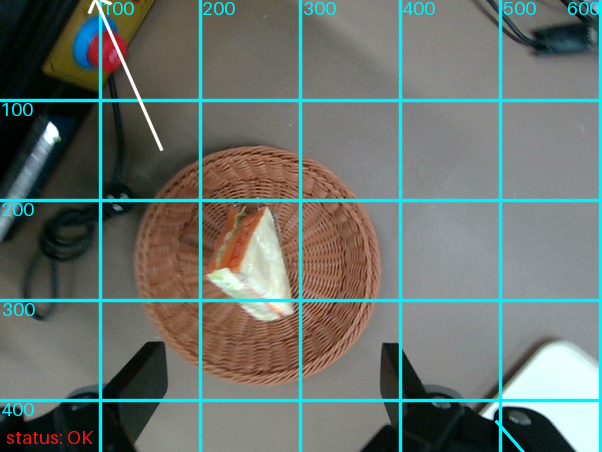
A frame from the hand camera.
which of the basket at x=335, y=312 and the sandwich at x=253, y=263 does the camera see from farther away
the basket

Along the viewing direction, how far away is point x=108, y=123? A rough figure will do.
46 centimetres

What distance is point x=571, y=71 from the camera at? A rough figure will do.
44 centimetres

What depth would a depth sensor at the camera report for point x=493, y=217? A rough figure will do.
47 centimetres

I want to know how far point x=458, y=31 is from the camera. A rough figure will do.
44 centimetres

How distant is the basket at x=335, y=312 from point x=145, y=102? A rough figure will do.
36 centimetres

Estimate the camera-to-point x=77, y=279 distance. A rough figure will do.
49 centimetres

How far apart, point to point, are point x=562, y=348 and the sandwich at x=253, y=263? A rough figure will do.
44 centimetres

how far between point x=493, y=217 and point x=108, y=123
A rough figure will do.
51 centimetres

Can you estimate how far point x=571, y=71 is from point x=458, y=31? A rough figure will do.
15 centimetres

